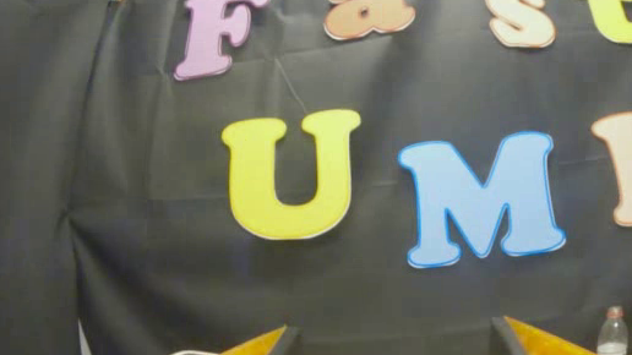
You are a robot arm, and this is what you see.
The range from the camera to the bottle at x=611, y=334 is 21.0 in.
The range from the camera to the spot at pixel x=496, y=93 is 34.5 in.
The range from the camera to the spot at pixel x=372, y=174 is 35.7 in.
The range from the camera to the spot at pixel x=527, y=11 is 35.4 in.
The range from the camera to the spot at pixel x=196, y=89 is 41.7 in.
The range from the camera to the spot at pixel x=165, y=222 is 38.3 in.
